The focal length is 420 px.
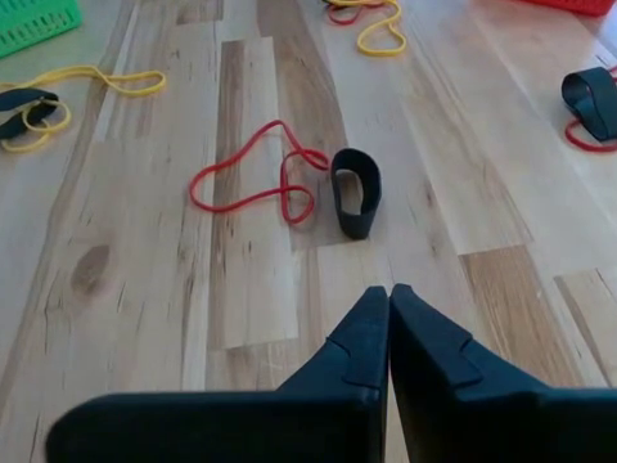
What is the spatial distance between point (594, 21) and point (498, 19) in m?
0.08

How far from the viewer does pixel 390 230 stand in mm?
230

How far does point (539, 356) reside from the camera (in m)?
0.18

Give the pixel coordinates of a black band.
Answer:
(354, 193)

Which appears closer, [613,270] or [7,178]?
[613,270]

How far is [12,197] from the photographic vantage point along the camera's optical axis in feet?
0.92

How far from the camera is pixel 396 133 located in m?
0.28

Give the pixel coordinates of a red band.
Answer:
(256, 187)

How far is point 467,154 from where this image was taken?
0.26m

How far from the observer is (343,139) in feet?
0.92

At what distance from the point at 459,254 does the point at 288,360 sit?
0.10 metres

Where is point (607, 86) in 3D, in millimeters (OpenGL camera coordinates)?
(194, 94, -249)

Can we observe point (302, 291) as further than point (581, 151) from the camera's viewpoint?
No

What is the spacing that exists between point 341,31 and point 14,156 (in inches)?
10.48

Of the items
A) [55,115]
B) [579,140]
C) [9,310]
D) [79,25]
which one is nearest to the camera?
[9,310]

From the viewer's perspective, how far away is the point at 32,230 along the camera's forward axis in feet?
0.85

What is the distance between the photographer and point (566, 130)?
260 mm

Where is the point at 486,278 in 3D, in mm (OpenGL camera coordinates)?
(92, -24, -205)

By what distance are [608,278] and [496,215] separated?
64 millimetres
